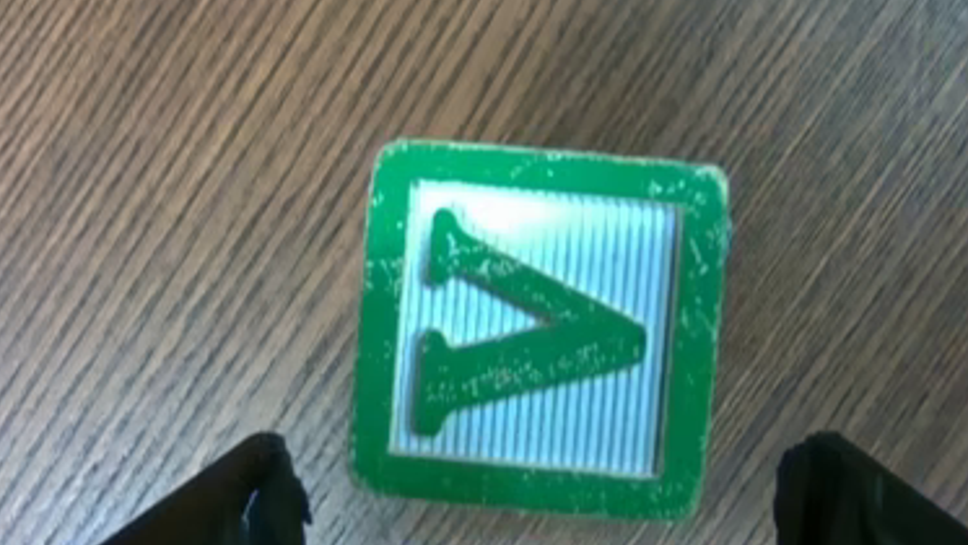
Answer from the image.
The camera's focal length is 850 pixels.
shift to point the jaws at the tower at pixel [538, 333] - Left: 0.000 m / up: 0.030 m.
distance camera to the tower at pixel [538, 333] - 0.070 m.
